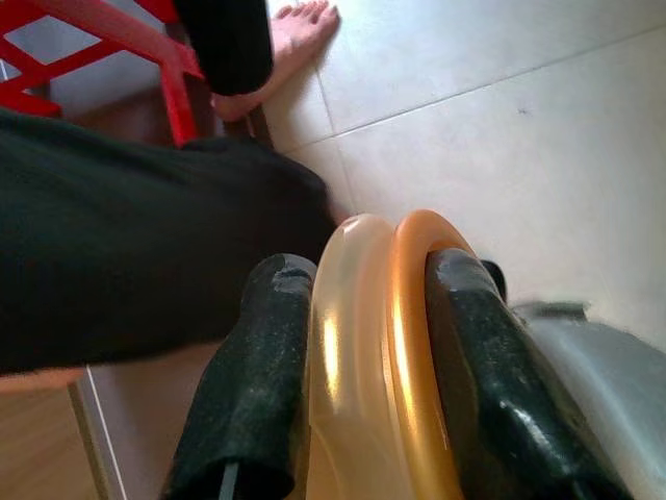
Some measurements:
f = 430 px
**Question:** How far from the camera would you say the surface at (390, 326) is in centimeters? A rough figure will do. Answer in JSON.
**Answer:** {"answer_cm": 8}

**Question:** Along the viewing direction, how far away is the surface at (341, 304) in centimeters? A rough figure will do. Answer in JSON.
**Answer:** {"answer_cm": 8}

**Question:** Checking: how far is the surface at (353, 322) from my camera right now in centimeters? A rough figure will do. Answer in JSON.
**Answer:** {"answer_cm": 8}

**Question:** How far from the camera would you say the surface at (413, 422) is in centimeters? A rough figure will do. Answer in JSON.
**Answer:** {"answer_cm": 7}

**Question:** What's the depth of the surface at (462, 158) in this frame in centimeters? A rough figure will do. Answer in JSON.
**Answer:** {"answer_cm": 63}

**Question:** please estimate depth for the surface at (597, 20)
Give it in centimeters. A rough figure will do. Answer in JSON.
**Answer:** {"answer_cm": 59}

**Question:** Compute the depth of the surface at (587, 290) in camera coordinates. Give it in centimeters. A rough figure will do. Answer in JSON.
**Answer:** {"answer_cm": 60}

